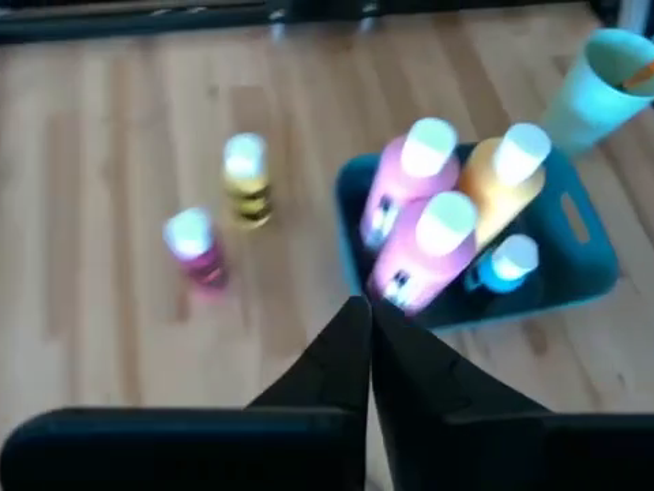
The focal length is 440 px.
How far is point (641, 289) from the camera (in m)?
0.412
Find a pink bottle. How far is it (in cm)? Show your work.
Position in the image: (429, 250)
Endpoints: (392, 232), (464, 268)
Size in the image = √((464 - 392)² + (268 - 232)²) = 80 px
True size ≈ 4.6 cm
Distance from the camera = focal length × true size / size in the image = 440 × 4.6 / 80 = 25.3 cm
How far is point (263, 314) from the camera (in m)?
0.372
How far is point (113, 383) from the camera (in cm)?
33.9
